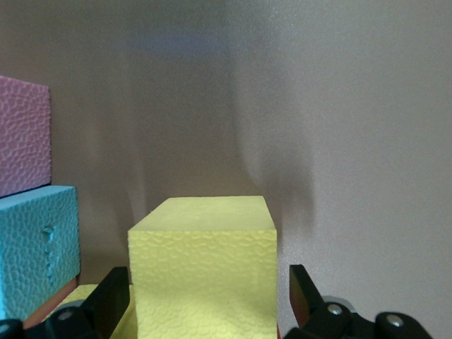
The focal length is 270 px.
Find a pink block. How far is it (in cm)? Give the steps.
Location: (25, 135)
Edge pixels: (25, 82), (25, 190)
Size in the image = 190 − 82 = 108 px
Actual size ≈ 5.9 cm
Depth = focal length × actual size / size in the image = 270 × 5.9 / 108 = 14.8 cm
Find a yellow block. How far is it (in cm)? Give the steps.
Location: (205, 247)
Edge pixels: (129, 267), (276, 267)
Size in the image = 276 − 129 = 147 px
Actual size ≈ 5.9 cm
Depth = focal length × actual size / size in the image = 270 × 5.9 / 147 = 10.8 cm
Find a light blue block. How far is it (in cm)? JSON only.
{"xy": [35, 247], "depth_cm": 14.0}
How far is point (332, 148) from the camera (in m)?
0.167
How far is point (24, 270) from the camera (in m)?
0.133
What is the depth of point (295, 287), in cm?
13.3
